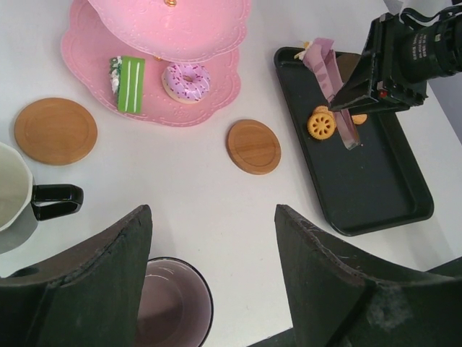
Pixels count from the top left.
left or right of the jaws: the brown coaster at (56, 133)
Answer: left
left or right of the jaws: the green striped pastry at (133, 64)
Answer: left
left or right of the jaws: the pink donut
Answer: left
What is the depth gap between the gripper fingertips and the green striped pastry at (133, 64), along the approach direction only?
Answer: 27.4 centimeters
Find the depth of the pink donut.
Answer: 44.7 centimeters
